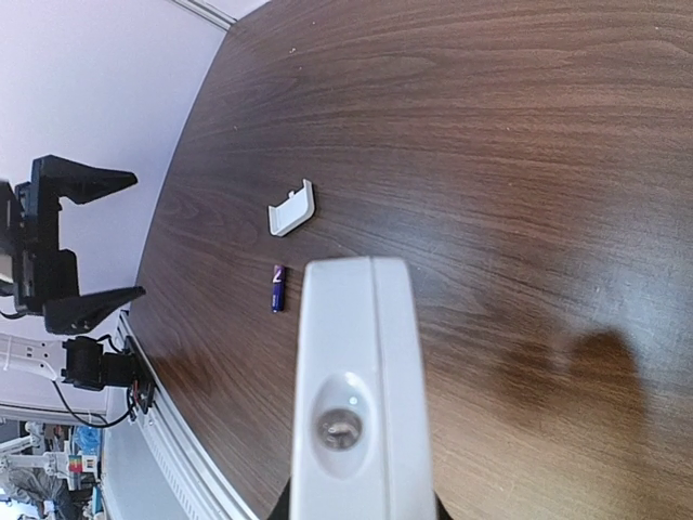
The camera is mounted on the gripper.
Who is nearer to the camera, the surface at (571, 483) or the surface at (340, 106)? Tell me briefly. the surface at (571, 483)
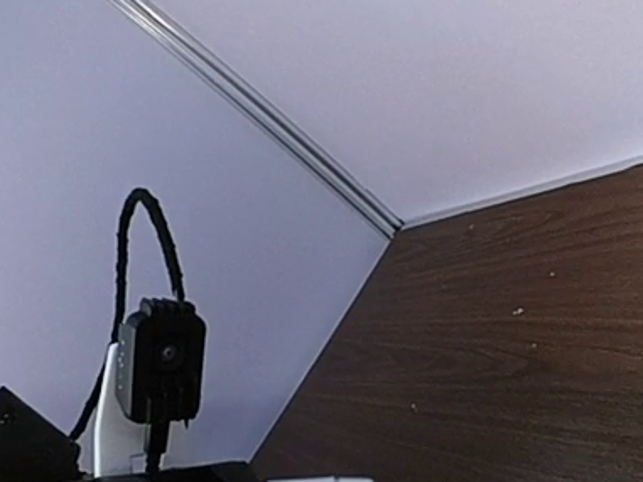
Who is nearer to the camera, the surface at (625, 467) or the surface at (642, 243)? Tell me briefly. the surface at (625, 467)
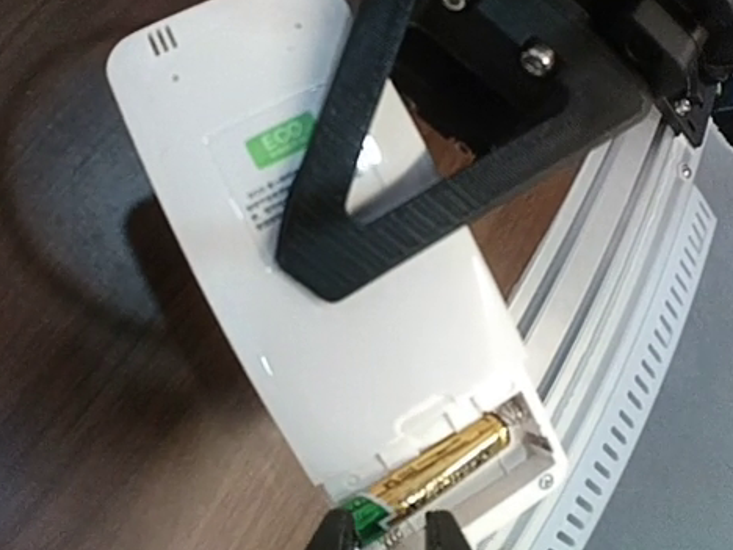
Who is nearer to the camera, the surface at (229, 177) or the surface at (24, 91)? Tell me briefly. the surface at (229, 177)
